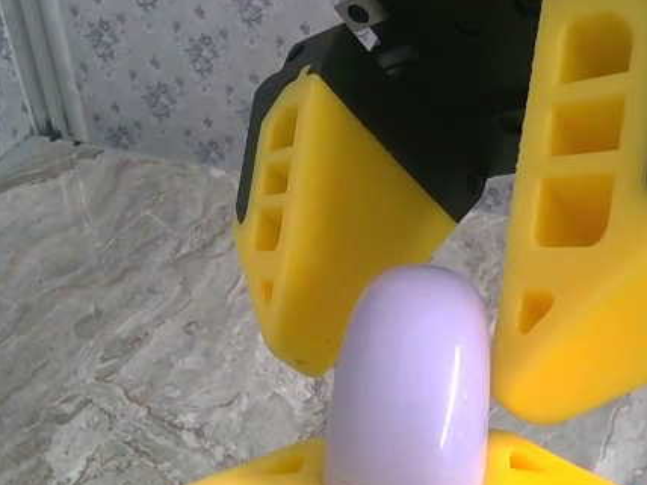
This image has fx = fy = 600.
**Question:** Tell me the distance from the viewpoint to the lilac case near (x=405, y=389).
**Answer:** 7 cm

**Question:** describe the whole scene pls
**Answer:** A gripper with yellow fingers and black mounts surrounds a glossy, rounded lilac object at the bottom of the view. Behind it is a grey-beige marbled surface, with pale floral wallpaper at the back and a light-coloured vertical trim at the upper left.

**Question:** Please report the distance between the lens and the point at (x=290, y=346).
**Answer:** 12 cm

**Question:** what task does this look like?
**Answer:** Grasping or holding an object

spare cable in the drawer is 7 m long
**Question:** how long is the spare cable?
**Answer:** The spare cable is 7 m long.

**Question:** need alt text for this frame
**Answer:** Yellow gripper fingers around a smooth, glossy lilac object above a marbled grey surface.

